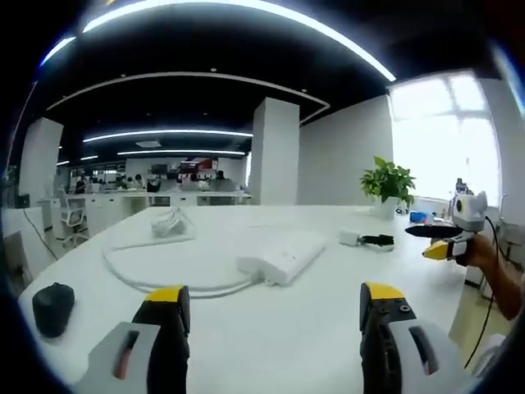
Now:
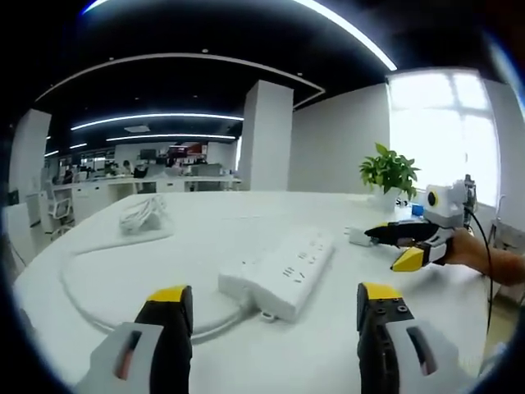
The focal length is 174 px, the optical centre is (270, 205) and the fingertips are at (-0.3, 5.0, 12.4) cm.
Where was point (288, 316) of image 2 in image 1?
[283, 281]
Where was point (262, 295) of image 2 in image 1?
[266, 268]
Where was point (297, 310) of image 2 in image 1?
[289, 278]
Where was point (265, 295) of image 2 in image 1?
[268, 267]
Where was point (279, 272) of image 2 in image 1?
[278, 254]
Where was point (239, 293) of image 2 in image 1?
[251, 268]
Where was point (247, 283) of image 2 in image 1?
[256, 260]
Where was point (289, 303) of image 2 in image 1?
[284, 271]
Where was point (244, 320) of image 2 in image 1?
[253, 285]
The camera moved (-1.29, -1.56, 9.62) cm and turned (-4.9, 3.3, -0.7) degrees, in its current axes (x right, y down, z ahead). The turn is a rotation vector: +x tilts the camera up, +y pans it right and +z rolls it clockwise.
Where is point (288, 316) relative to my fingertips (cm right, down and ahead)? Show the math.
Match in image 1: (283, 281)
Lens distortion: too large to triangulate
Depth by eye ≈ 13.6 cm
Right of the camera ≈ 1.7 cm
Down from the camera ≈ 10.1 cm
From the fingertips = (right, down, depth) - fingertips = (1.7, 10.1, 13.6) - (-0.3, 5.0, 12.4) = (2.0, 5.1, 1.2) cm
Between the fingers? no
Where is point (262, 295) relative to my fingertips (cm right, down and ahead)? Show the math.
Match in image 1: (266, 268)
Lens distortion: too large to triangulate
Depth by eye ≈ 14.6 cm
Right of the camera ≈ -0.7 cm
Down from the camera ≈ 8.3 cm
From the fingertips = (right, down, depth) - fingertips = (-0.7, 8.3, 14.6) - (-0.3, 5.0, 12.4) = (-0.4, 3.3, 2.2) cm
Between the fingers? no
